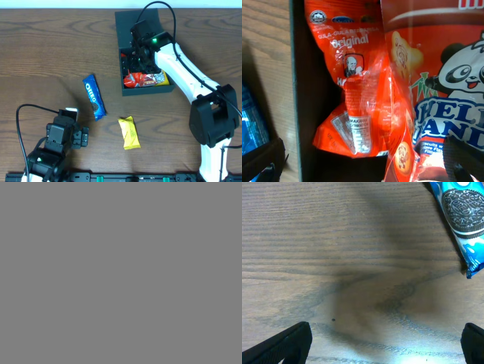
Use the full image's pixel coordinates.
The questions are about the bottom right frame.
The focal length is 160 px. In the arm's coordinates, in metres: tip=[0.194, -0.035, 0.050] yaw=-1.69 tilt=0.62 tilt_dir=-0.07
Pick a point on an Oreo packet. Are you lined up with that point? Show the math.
Oreo packet: at (474, 223)
Where the gripper would land if lowered straight down: (386, 319)
Gap right in the picture ≈ 0.069 m
Gap up in the picture ≈ 0.078 m
Picture right, in the arm's axes = (cos(yaw), sin(yaw)) = (cos(-1.69), sin(-1.69)) = (-0.119, -0.993)
Picture up, in the arm's axes = (-sin(yaw), cos(yaw)) = (0.993, -0.119)
Move = gap right × picture right + gap up × picture up = 0.069 × (-0.119, -0.993) + 0.078 × (0.993, -0.119) = (0.069, -0.078) m
Goal = tip + move = (0.194, -0.035) + (0.069, -0.078) = (0.263, -0.113) m
Length of the move = √(0.069² + (-0.078)²) = 0.104 m
Lined up (within 0.02 m)? 0.104 ≥ 0.02, so no
